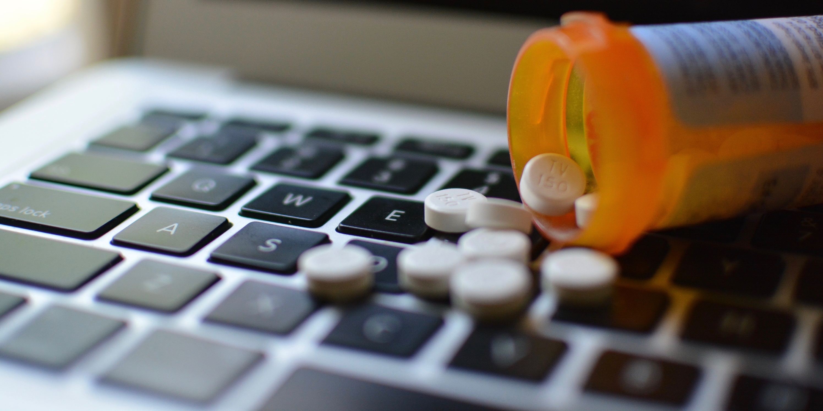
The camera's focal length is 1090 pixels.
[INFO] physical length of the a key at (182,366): 2.1 cm
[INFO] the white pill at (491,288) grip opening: 1.1 cm
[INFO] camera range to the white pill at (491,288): 14.7 cm
